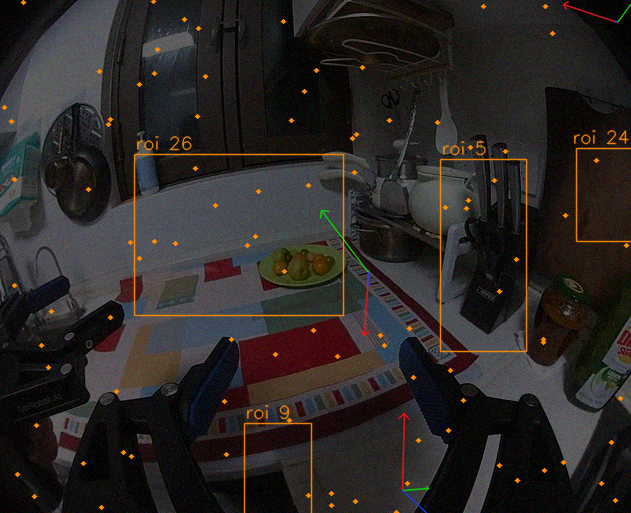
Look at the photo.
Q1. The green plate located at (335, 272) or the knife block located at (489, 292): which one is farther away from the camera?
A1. The more distant is the green plate.

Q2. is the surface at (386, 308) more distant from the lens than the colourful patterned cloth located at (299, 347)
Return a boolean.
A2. true

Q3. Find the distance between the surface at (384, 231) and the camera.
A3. Somewhere near 0.594 m.

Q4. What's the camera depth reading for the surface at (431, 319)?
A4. The depth is 0.423 m.

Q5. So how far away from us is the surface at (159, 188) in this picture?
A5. Close to 0.568 m.

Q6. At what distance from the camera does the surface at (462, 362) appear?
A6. I'd say 0.318 m.

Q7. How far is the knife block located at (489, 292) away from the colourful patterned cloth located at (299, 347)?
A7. They're about 0.347 m apart.

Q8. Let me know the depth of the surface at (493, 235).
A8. I'd say 0.284 m.

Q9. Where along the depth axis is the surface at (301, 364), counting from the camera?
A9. The depth is 0.353 m.

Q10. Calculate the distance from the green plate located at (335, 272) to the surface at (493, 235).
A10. Somewhere around 0.359 m.

